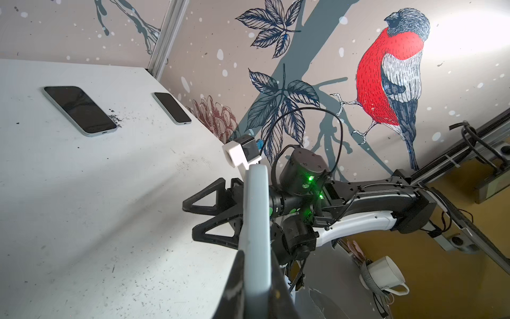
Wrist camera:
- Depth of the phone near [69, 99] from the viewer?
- 42.5 centimeters.
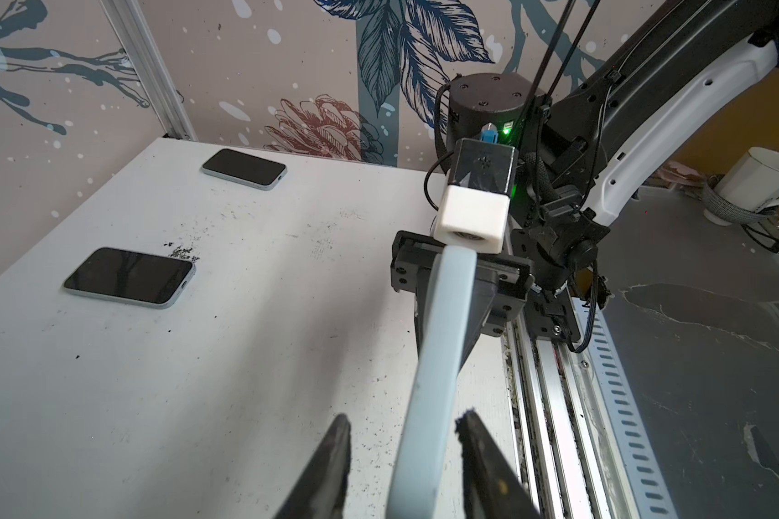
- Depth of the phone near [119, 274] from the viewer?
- 43.1 centimeters.
